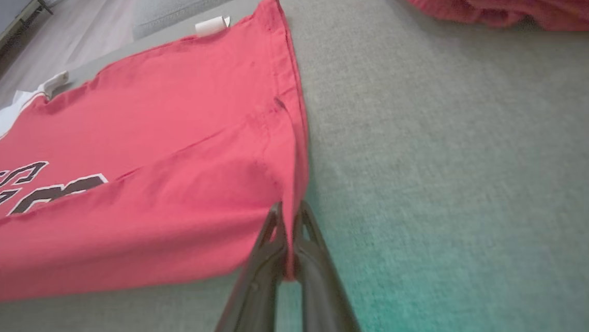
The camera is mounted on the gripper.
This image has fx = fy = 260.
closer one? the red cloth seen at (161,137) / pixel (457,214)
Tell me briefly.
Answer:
Pixel (457,214), by the look of it.
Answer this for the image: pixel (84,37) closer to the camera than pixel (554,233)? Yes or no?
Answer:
no
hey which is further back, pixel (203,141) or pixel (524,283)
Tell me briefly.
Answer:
Pixel (203,141).
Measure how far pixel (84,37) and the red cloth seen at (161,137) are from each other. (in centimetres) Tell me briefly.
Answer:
Roughly 202.1 centimetres in a straight line.
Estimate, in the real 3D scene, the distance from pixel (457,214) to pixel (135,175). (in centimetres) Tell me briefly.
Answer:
roughly 17.9 centimetres
